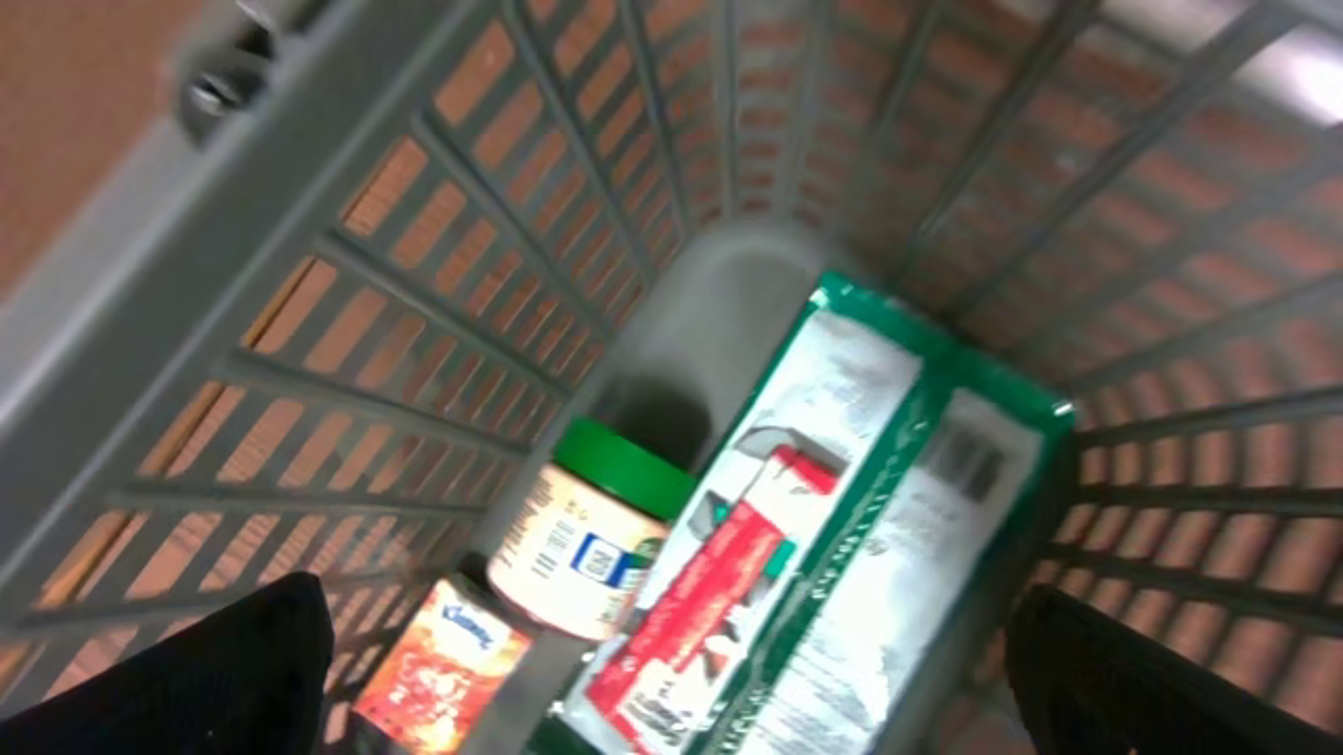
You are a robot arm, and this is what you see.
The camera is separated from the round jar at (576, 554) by 28.2 centimeters.
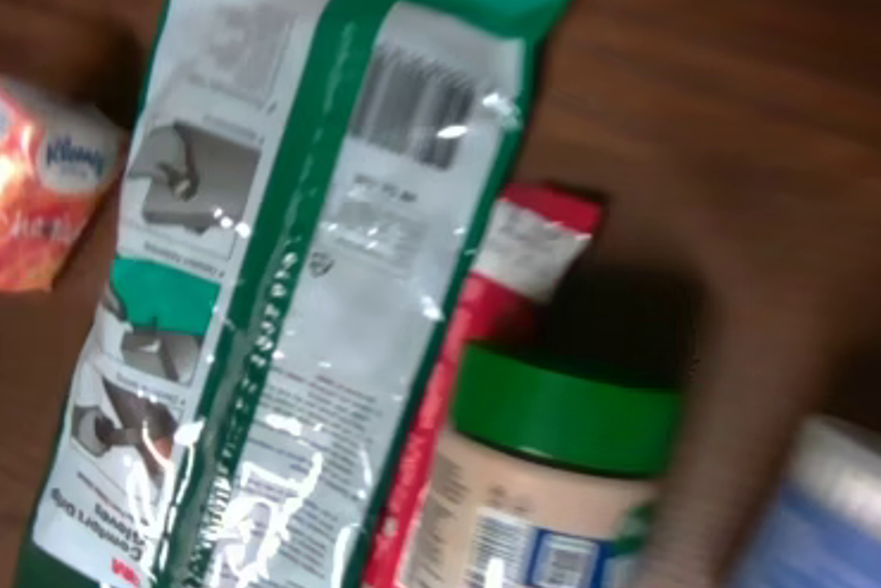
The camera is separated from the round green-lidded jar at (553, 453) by 20.2 centimeters.
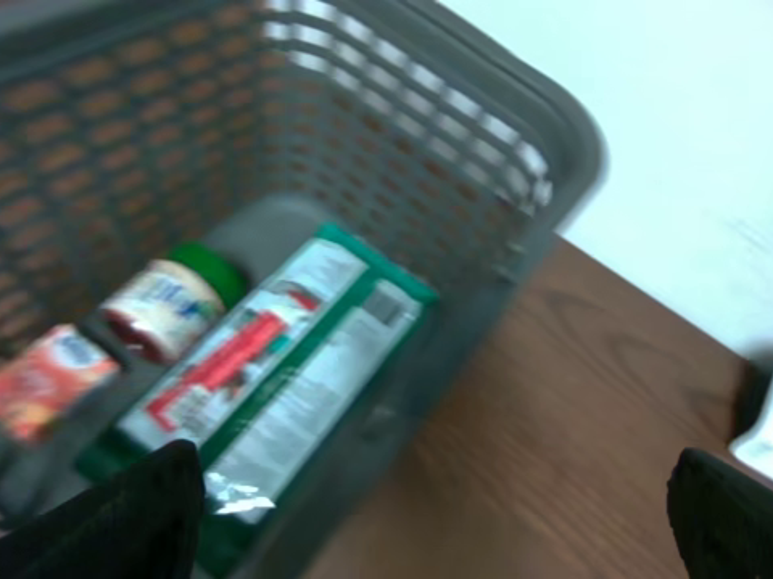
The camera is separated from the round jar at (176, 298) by 39.7 centimeters.
